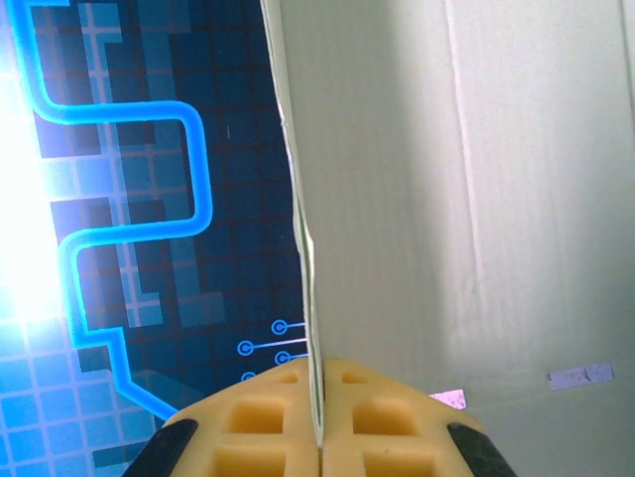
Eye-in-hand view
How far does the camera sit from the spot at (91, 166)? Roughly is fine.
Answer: Roughly 37 centimetres.
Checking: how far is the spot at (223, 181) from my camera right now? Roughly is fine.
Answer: The depth is 39 centimetres.
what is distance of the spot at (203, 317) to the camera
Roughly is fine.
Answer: About 41 centimetres from the camera.
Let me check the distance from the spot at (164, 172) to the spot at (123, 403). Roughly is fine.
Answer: Best guess: 25 centimetres.
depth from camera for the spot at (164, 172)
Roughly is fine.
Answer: I'd say 38 centimetres.
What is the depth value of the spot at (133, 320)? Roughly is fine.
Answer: Maybe 39 centimetres.
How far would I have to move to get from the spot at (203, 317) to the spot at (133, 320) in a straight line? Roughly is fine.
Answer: About 7 centimetres, straight-line.
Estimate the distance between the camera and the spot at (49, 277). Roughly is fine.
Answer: About 37 centimetres.
